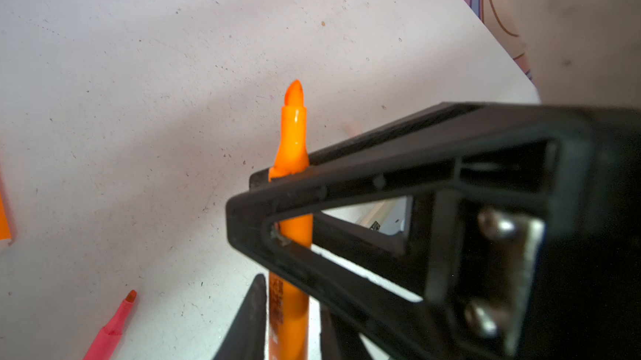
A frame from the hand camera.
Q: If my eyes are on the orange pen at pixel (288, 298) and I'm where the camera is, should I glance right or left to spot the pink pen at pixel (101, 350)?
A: Left
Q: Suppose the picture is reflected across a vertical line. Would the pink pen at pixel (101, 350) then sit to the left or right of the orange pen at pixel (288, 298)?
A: Right
